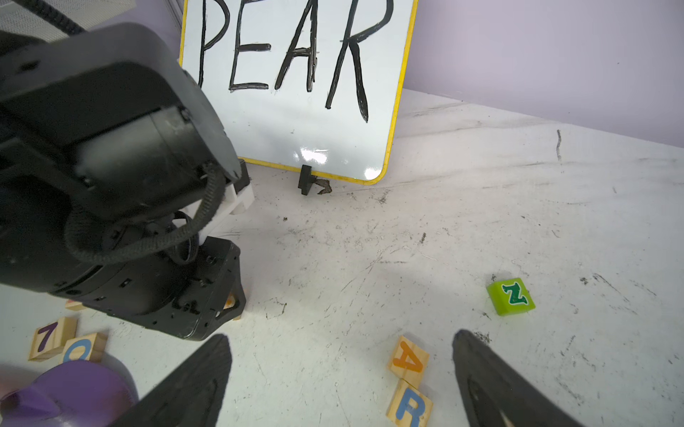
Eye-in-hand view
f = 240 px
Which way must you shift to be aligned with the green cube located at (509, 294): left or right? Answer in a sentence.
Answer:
To reach the green cube located at (509, 294), the hand has to go right.
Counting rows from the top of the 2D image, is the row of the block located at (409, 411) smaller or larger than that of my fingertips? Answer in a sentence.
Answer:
The row number is larger for the block located at (409, 411).
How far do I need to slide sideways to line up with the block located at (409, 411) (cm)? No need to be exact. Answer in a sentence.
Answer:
The left-right offset of the block located at (409, 411) with respect to the end effector is 6 cm to the right.
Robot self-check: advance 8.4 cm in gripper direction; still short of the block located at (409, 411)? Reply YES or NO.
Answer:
NO.
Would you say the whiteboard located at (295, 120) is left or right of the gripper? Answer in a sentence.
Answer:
The whiteboard located at (295, 120) lies to the gripper's left.
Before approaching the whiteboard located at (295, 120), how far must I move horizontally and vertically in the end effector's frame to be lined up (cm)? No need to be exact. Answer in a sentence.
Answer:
In the gripper frame, pointing the fingers straight at the whiteboard located at (295, 120) calls for a shift of 6 cm to the left and 4 cm up.
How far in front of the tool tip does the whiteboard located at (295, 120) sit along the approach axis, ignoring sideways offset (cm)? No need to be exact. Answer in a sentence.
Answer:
Along where the gripper points, the separation between its tips and the whiteboard located at (295, 120) is 29 cm.
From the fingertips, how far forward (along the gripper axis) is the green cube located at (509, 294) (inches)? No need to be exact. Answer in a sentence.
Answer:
The forward distance from the fingertips along the gripper's axis to the green cube located at (509, 294) is 5 in.
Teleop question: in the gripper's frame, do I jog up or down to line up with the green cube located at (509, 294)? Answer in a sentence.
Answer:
In the gripper's frame, the vertical direction toward the green cube located at (509, 294) is down.
